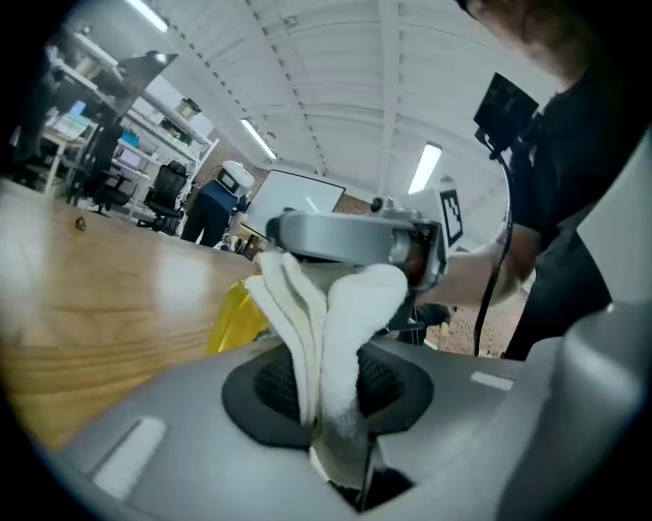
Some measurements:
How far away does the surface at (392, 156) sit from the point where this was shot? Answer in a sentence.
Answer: Along the camera's viewing axis, the surface at (392, 156) is 2.12 meters out.
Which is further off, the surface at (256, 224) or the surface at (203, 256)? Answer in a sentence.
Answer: Between the surface at (203, 256) and the surface at (256, 224), the one that lies farther from the camera is the surface at (256, 224).
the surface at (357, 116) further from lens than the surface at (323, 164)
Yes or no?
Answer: no
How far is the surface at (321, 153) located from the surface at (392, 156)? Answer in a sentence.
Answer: In the real scene, the surface at (321, 153) and the surface at (392, 156) are separated by 1.56 meters, point to point.
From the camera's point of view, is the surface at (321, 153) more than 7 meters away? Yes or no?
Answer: no
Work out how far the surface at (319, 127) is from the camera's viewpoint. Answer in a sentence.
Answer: The camera is separated from the surface at (319, 127) by 2.24 meters.
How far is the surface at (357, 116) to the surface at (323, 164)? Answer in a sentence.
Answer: Going straight from the surface at (357, 116) to the surface at (323, 164) covers 1.65 meters.
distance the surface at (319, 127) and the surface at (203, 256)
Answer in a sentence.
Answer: The real-world distance between the surface at (319, 127) and the surface at (203, 256) is approximately 2.93 meters.
